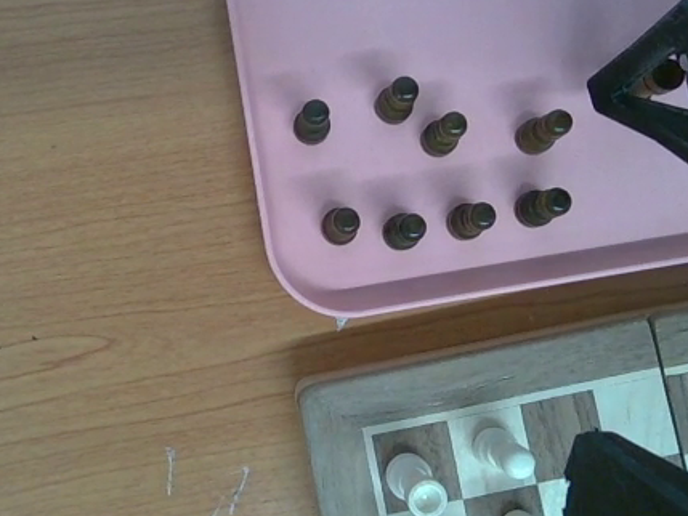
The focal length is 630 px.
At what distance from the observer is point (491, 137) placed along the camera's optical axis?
0.28 m

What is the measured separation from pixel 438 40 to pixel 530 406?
159mm

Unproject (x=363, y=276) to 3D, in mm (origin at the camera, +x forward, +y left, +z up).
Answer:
(271, -8, -8)

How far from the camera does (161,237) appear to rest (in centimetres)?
26.2

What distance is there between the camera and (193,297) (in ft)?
0.86

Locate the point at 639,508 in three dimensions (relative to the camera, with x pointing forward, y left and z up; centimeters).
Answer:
(8.1, -3.6, -3.1)

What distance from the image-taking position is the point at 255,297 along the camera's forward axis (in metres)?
0.27

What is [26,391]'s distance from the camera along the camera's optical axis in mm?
250

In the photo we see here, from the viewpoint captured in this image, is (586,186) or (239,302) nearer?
(239,302)

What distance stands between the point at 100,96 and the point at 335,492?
191 mm

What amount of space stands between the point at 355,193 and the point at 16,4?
0.17m

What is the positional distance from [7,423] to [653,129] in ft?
0.92

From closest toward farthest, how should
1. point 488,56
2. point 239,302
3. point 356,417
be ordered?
point 356,417
point 239,302
point 488,56

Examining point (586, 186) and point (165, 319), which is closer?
point (165, 319)

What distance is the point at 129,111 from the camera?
0.865 feet

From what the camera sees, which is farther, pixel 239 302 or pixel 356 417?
pixel 239 302

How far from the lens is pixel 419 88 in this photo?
0.28 metres

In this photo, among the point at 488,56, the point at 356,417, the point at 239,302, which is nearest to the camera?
the point at 356,417

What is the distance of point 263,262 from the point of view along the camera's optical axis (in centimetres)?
26.7

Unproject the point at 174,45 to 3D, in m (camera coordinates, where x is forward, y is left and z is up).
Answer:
(0.268, 0.075, 0.094)

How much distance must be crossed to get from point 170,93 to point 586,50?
7.34 inches

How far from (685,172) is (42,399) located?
296 mm

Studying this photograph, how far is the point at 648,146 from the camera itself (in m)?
0.29
